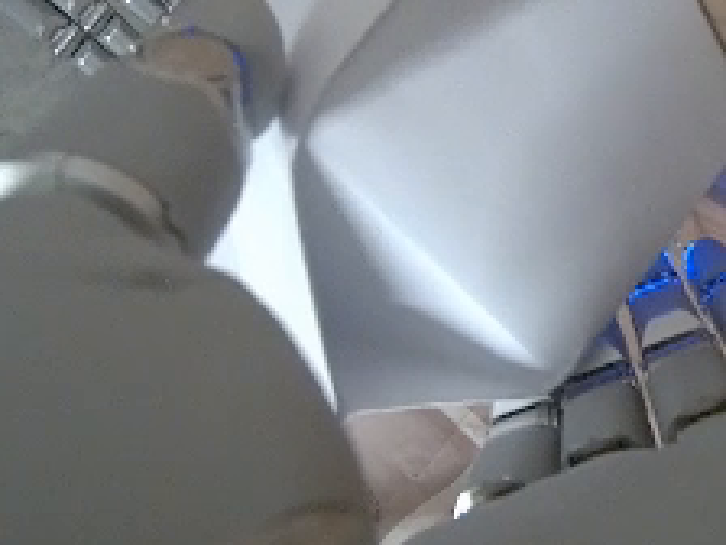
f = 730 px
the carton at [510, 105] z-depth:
12.0 centimetres.
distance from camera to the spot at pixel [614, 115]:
12.7 centimetres.
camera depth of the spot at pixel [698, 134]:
13.6 centimetres.
